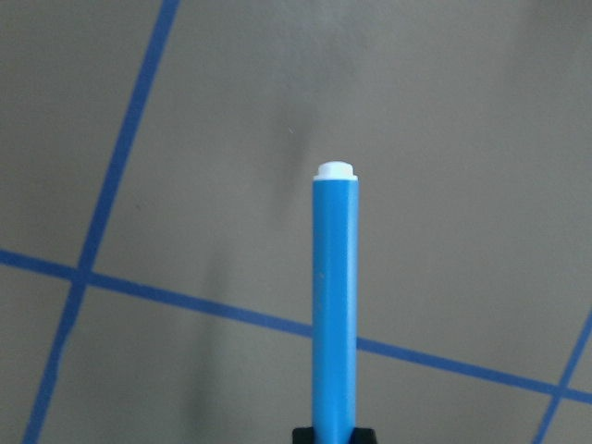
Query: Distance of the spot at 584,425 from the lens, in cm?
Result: 39.5 centimeters
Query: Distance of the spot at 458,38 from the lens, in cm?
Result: 30.8 centimeters
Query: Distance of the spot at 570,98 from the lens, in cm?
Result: 33.2 centimeters
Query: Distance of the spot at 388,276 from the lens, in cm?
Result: 33.2 centimeters
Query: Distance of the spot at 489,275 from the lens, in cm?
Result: 34.7 centimeters
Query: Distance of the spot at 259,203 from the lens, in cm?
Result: 30.4 centimeters
